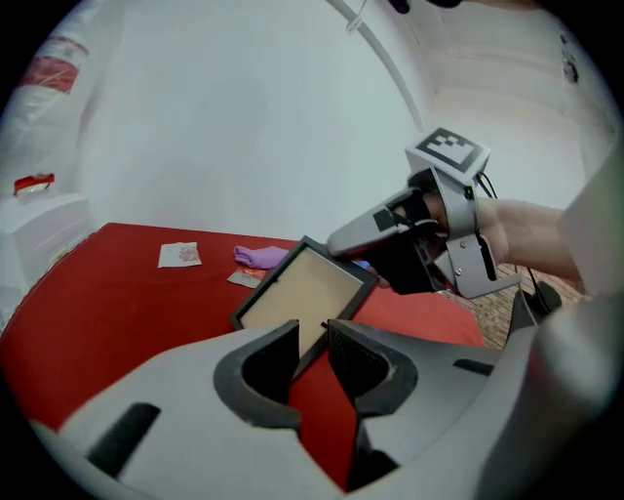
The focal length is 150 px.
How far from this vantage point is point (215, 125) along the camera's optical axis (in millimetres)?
321

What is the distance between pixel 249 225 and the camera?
0.519m

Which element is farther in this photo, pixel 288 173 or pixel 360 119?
pixel 360 119

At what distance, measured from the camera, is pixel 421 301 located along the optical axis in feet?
1.381

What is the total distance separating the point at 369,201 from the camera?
35.85 inches

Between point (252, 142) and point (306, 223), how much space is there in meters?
0.398

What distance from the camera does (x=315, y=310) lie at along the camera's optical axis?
141 mm

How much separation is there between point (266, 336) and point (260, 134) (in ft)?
1.896

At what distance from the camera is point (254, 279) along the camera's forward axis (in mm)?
282

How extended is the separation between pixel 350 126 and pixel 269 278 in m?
0.825

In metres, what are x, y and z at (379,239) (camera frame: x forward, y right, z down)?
(0.122, 0.059, -0.009)

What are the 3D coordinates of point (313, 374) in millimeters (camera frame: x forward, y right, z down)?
(134, 2, 138)

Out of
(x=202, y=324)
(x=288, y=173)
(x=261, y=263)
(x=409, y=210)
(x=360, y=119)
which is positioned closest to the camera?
(x=409, y=210)

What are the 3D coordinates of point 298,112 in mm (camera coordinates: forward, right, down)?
(447, -51, -530)

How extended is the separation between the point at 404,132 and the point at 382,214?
1.399m

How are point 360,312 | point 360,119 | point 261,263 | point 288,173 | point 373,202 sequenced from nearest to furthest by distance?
1. point 360,312
2. point 261,263
3. point 288,173
4. point 360,119
5. point 373,202

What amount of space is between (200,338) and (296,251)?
157mm

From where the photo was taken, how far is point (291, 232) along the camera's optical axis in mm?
645

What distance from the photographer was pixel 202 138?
31.6 centimetres

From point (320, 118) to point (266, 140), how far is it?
10.66 inches

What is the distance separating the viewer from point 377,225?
0.123 m

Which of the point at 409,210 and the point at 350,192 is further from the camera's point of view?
the point at 350,192

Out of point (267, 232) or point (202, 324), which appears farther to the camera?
point (267, 232)
